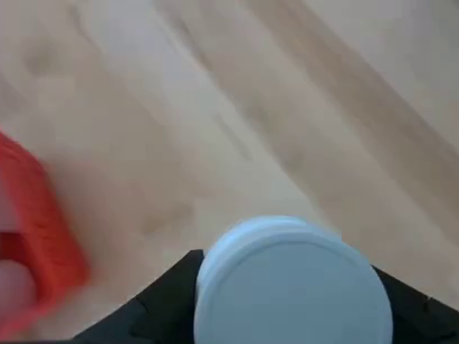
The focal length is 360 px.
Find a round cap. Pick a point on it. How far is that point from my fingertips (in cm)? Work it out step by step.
Where the fingertips would meet: at (271, 268), depth ≈ 11.0 cm
Round cap: at (295, 322), depth ≈ 6.6 cm
Forward = object depth - fingertip depth = 6.6 - 11.0 = -4.4 cm
Right of the fingertips ≈ 0.0 cm
Down from the fingertips ≈ 0.2 cm
Straight-line distance = sqrt(forward^2 + right^2 + down^2) = sqrt((-4.4)^2 + 0.0^2 + 0.2^2) = 4.4 cm
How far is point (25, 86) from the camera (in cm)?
25.1
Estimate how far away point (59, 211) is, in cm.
23.1
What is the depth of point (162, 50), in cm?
24.2
